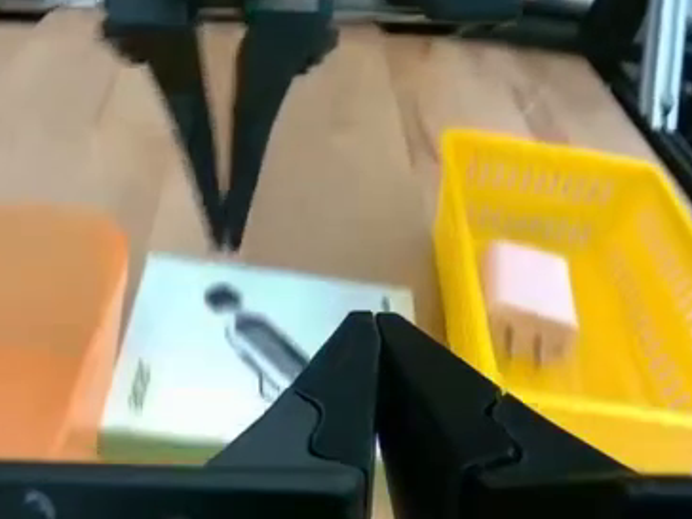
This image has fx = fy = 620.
> Locate a pink block with one point.
527,299
> camera to the spot at pixel 54,345 distance pls
9.2 in
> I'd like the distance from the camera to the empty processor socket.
not in this picture
